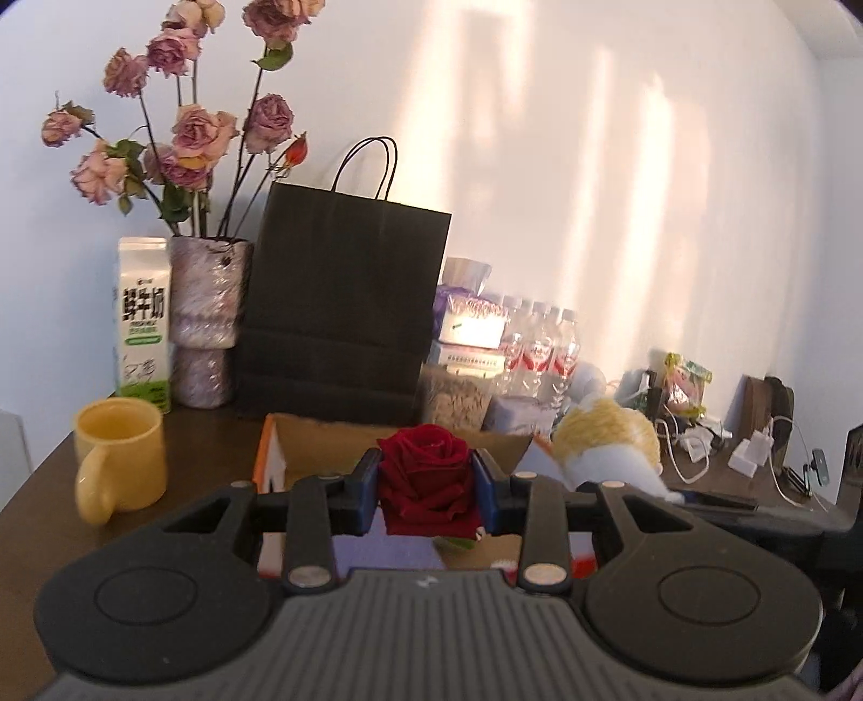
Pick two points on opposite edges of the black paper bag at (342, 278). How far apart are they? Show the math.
Physical span ≈ 25.3 cm
Edge pixels: (252, 265), (434, 293)
Span in the image = √((434 - 252)² + (293 - 265)²) = 184 px
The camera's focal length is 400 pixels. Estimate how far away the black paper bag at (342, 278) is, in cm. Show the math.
Distance from the camera = focal length · physical span / span in the image = 400 · 25.3 / 184 = 55.0 cm
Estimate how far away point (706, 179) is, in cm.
77.0
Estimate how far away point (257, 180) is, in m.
0.538
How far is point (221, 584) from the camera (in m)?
0.052
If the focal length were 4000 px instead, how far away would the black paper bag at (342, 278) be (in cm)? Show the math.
Distance from the camera = focal length · physical span / span in the image = 4000 · 25.3 / 184 = 550.0 cm
